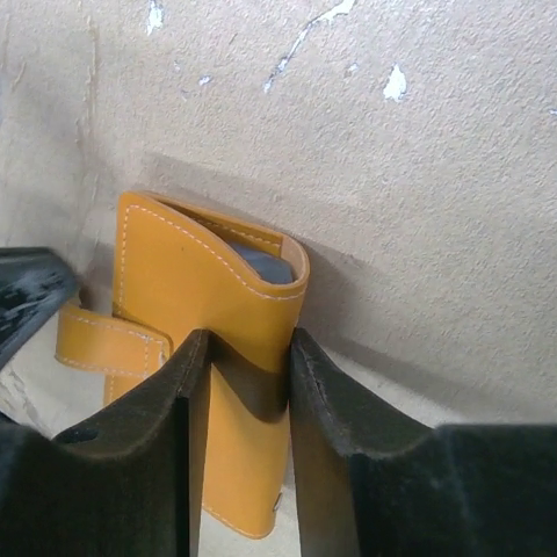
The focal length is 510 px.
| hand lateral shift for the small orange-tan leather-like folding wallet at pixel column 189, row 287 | 1.7 centimeters left |
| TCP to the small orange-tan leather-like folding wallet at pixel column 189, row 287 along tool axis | 0.8 centimeters |
